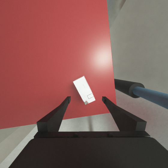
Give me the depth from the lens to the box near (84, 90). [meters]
That's 0.262 m.
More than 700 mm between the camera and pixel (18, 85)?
nope
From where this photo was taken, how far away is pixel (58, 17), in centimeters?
Approximately 30.1 cm.
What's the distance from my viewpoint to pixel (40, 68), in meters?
Somewhere near 0.343 m.
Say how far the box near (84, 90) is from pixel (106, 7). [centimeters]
41.0 cm
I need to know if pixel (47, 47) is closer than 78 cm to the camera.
yep
